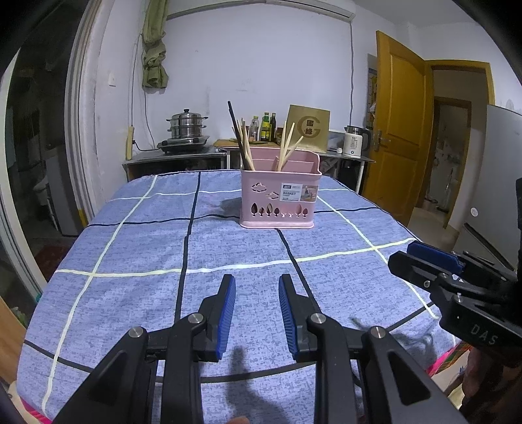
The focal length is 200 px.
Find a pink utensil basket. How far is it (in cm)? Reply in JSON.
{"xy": [277, 202], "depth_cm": 36.2}
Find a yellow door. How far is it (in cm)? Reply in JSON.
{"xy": [396, 143], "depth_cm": 133.2}
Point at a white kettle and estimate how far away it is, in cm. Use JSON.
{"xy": [354, 145], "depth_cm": 125.3}
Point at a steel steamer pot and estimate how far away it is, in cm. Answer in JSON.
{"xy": [187, 126], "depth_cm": 120.7}
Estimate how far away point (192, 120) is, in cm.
121.4
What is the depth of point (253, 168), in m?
0.37
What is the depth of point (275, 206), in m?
0.37
